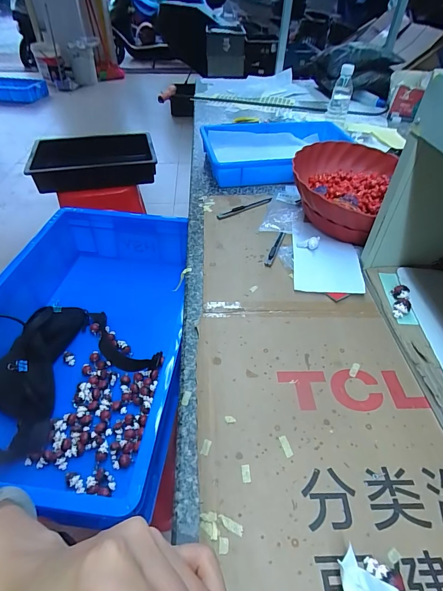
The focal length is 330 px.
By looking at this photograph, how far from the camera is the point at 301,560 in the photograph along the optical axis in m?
0.275

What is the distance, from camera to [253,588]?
0.262 m

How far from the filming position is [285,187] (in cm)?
77.0

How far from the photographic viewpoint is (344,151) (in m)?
0.677

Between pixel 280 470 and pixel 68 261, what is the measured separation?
0.831m

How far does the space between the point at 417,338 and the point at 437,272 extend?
154 mm

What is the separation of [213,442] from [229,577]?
10.8 cm

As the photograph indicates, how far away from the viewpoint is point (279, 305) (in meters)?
0.480

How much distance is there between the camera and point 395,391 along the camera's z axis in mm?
392

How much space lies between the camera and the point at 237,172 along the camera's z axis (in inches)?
28.93

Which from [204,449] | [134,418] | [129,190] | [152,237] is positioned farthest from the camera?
[129,190]

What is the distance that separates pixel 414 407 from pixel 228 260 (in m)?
0.336

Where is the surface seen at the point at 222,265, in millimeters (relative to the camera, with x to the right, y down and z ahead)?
(1, -50, 552)

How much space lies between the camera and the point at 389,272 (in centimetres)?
52.2

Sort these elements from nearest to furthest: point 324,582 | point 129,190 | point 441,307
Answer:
point 324,582 → point 441,307 → point 129,190

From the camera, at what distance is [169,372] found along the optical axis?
1.797ft

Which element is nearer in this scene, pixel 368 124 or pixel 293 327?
pixel 293 327

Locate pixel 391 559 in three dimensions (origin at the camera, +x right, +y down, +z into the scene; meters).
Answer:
(0.143, 0.221, 0.278)

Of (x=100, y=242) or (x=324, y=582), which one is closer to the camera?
(x=324, y=582)

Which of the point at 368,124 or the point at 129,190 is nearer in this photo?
the point at 368,124

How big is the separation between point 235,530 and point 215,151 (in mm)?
875

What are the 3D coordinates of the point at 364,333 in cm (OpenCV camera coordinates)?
(19.7, 5.2, 45.7)

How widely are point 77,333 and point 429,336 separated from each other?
26.61 inches
